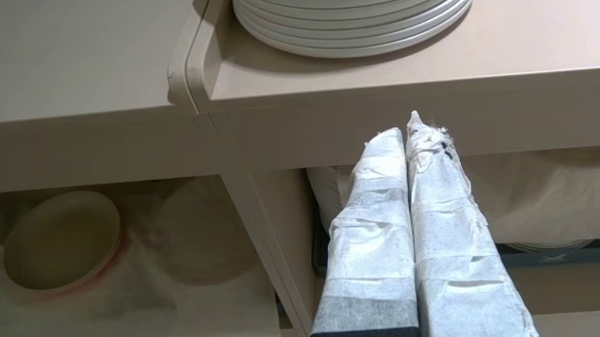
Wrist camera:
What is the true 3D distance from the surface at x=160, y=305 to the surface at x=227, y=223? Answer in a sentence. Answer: In the real scene, the surface at x=160, y=305 and the surface at x=227, y=223 are separated by 16.3 centimetres, point to point.
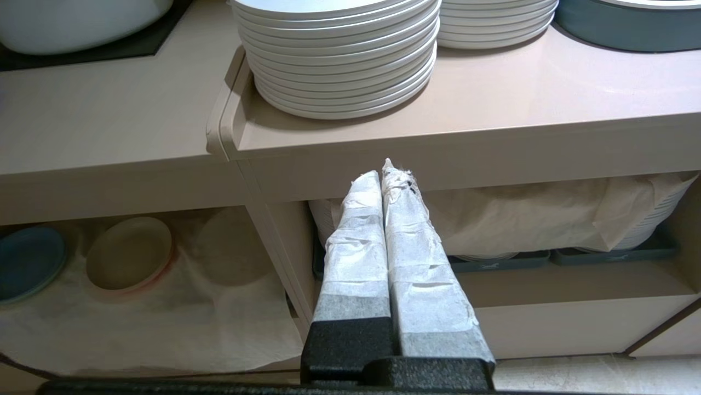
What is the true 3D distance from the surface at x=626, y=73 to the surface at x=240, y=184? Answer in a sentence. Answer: In the real scene, the surface at x=626, y=73 and the surface at x=240, y=184 are separated by 49.1 centimetres, point to point.
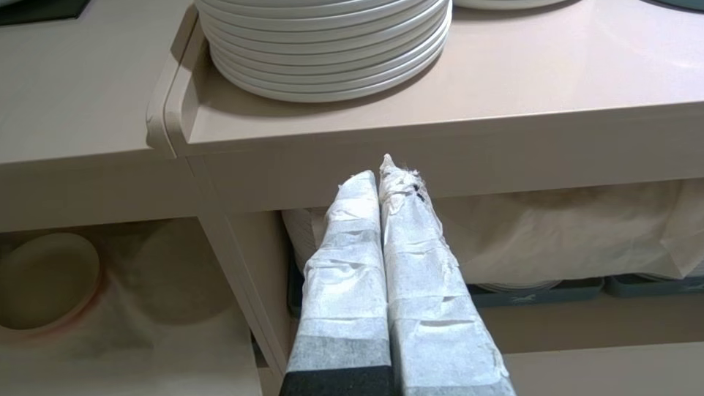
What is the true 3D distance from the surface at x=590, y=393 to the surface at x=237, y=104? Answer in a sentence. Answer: In the real scene, the surface at x=590, y=393 and the surface at x=237, y=104 are separated by 87.8 centimetres, point to point.
